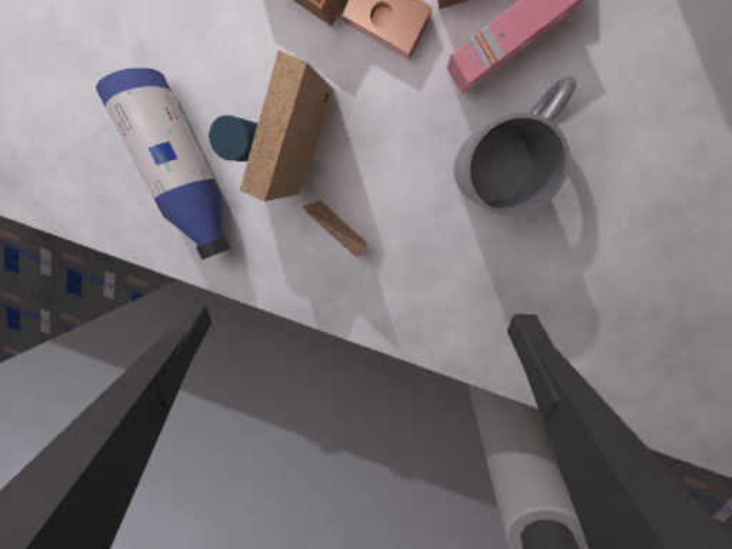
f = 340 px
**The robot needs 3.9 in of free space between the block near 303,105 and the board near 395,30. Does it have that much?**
no

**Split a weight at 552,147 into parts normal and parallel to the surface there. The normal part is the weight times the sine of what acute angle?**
0 deg

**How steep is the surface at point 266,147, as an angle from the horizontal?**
0 deg

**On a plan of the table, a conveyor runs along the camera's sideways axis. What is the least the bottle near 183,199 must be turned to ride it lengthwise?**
69 deg

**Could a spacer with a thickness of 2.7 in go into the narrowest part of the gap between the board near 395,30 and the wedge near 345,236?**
yes

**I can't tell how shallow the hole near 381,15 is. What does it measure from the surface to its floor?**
0.4 in

